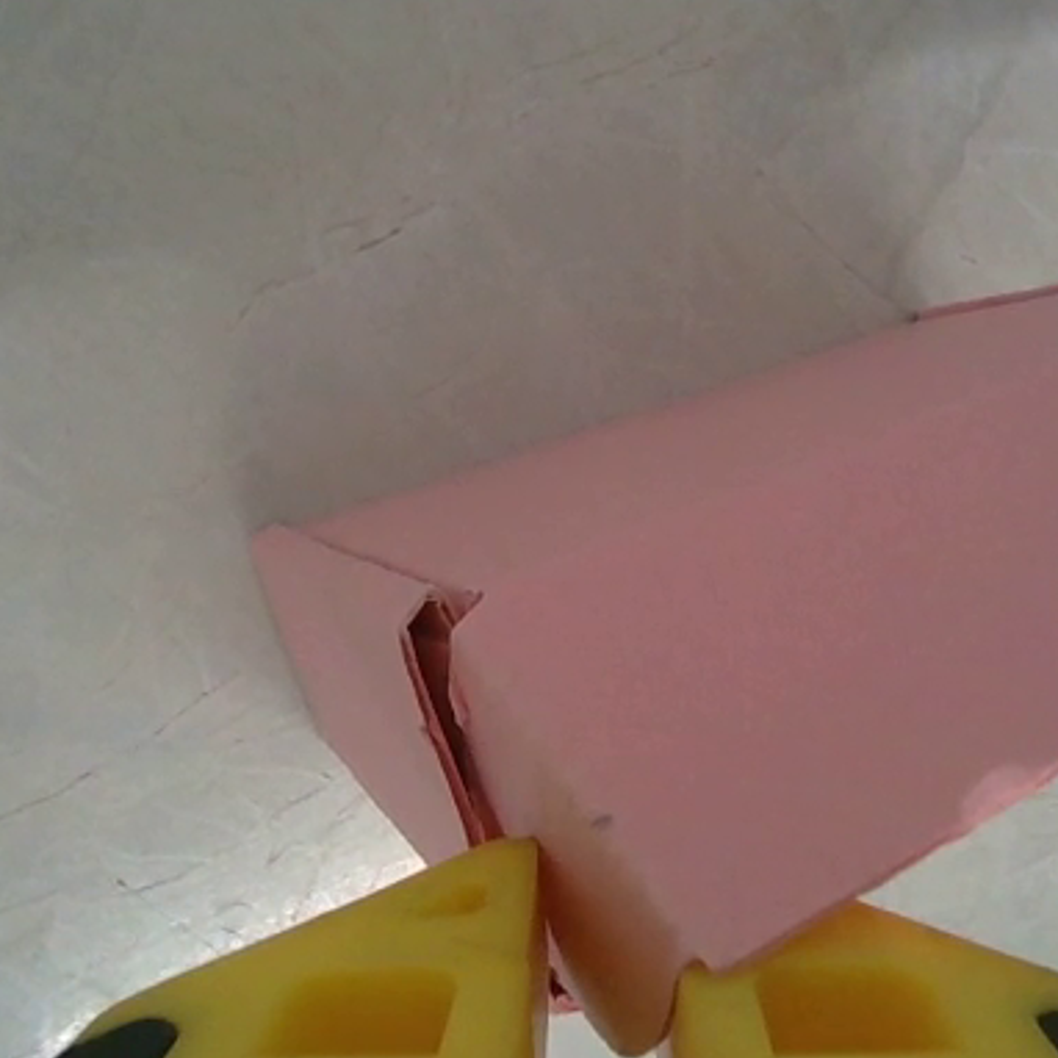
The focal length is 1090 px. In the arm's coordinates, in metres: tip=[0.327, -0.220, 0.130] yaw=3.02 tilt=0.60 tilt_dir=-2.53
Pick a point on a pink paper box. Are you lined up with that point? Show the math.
Pink paper box: pixel (738, 643)
Spot straight below the gripper: (600, 905)
Offset right in the image ≈ 0.010 m
Offset up in the image ≈ 0.022 m
Image right, in the arm's axes = (cos(yaw), sin(yaw)) = (cos(3.02), sin(3.02)) = (-0.993, 0.121)
Image up, in the arm's axes = (-sin(yaw), cos(yaw)) = (-0.121, -0.993)
Move = offset right · image right + offset up · image up = 0.010 · (-0.993, 0.121) + 0.022 · (-0.121, -0.993) = (-0.013, -0.021) m
New position = tip + move = (0.327, -0.220) + (-0.013, -0.021) = (0.314, -0.241) m
Length of the move = √((-0.013)² + (-0.021)²) = 0.025 m
Lined up (within 0.02 m)? 0.025 ≥ 0.02, so no
